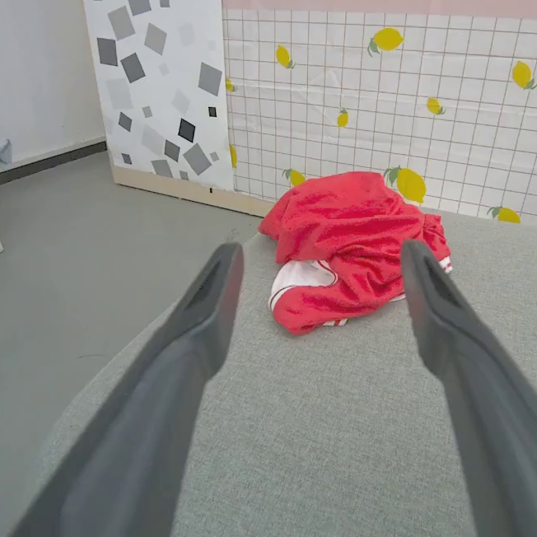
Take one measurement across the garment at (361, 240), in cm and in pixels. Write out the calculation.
Real size ≈ 17.6 cm
Endpoints: (285, 263), (440, 218)
Size in the image = √((440 - 285)² + (263 - 218)²) = 161 px
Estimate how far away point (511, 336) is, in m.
0.324
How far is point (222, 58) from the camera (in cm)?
112.9
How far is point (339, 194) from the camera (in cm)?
39.6
